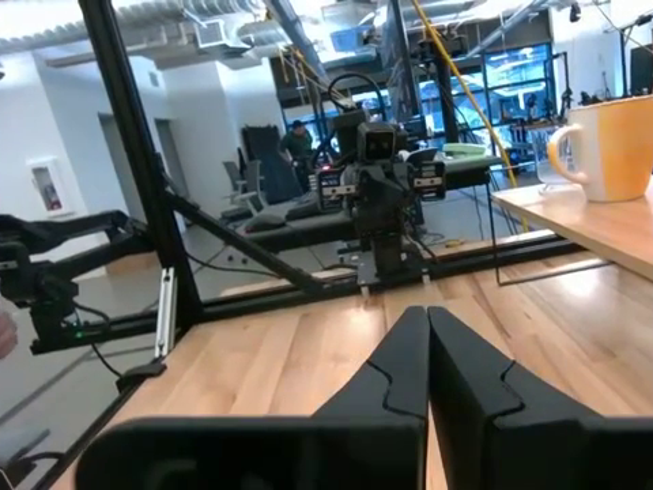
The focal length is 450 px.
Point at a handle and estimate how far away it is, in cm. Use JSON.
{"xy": [578, 177], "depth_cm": 48.2}
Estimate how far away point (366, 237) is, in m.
0.770
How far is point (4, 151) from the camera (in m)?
4.163
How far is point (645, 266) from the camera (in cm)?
30.4
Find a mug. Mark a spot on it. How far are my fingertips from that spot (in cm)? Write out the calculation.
Where the fingertips would meet: at (433, 323), depth ≈ 10.9 cm
Mug: at (612, 129), depth ≈ 44.8 cm
Ahead = object depth − fingertip depth = 44.8 − 10.9 = 33.9 cm
Right of the fingertips ≈ 21.5 cm
Down from the fingertips ≈ -13.8 cm
Distance = √(ahead² + right² + down²) = √(33.9² + 21.5² + (-13.8)²) = 42.4 cm
